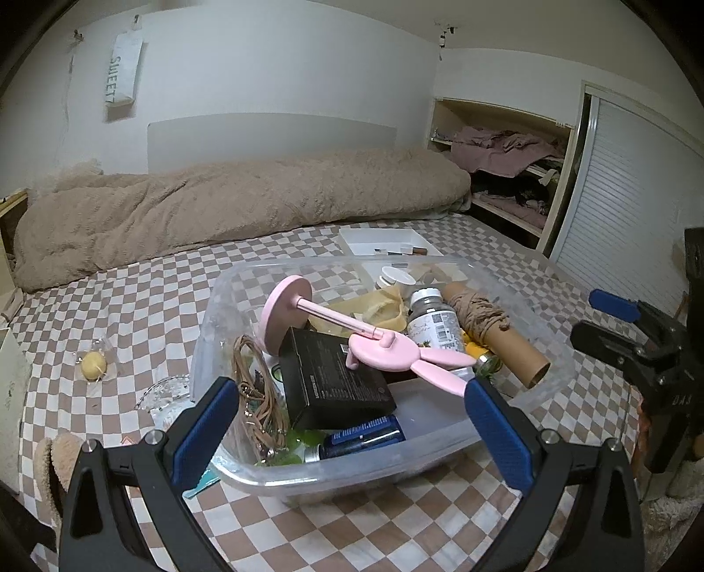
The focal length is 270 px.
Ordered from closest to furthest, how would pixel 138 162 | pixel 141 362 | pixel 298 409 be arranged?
pixel 298 409 < pixel 141 362 < pixel 138 162

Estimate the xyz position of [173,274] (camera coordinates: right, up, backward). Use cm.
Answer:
(-39.1, 5.4, -49.8)

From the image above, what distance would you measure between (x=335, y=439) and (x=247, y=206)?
0.644m

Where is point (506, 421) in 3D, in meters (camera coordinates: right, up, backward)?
(0.051, -0.041, -0.072)

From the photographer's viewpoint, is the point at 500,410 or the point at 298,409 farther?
the point at 298,409

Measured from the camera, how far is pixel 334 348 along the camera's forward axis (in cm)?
25.5

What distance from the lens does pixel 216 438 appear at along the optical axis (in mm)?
81

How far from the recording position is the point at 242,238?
0.670 metres

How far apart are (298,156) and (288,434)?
85.3cm

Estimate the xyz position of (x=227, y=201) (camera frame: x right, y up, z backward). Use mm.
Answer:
(-334, 262, -636)

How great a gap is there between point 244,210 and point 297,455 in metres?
0.633

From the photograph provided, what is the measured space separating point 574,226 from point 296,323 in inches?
41.61

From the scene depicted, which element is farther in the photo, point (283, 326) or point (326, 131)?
point (326, 131)

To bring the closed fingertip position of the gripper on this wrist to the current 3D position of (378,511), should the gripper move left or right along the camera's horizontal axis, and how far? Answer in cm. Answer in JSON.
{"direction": "right", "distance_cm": 3.2}

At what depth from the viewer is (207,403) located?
82mm

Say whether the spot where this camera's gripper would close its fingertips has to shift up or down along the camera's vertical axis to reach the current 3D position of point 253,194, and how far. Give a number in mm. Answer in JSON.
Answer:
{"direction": "up", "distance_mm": 324}

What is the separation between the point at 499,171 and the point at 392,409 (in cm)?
113.4

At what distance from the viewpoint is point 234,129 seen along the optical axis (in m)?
0.730

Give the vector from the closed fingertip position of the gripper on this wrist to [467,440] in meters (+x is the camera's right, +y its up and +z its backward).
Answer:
(0.074, -0.056, -0.013)

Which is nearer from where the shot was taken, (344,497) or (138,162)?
(344,497)

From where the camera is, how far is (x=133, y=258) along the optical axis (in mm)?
515

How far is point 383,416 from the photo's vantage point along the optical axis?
0.720ft

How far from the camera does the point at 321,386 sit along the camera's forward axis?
0.210m

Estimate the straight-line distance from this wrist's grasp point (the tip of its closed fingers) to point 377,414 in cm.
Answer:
11.2

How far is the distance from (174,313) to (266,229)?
0.364 metres

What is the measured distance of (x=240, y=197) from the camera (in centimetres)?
65.3

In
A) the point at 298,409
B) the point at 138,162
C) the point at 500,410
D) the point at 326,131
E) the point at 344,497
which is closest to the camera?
the point at 500,410
